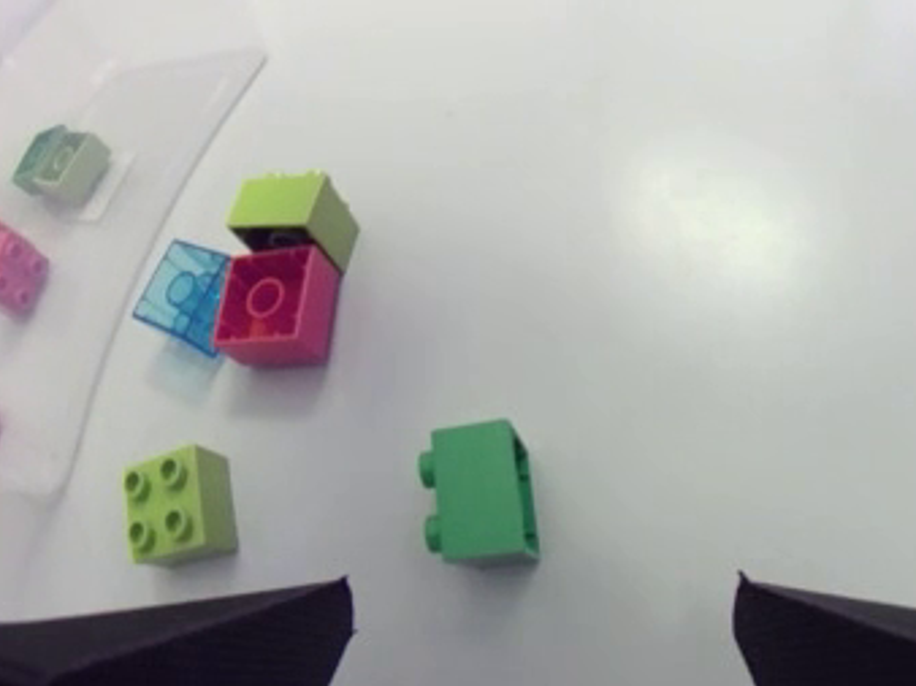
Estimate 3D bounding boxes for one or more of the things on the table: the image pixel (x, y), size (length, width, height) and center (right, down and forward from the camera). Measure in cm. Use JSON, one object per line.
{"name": "green toy block", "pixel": [180, 502], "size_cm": [3.4, 3.2, 2.3], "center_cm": [-8.9, 5.0, 17.6]}
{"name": "green toy block", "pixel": [294, 210], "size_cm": [3.3, 2.1, 3.2], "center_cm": [-5.3, -3.9, 20.0]}

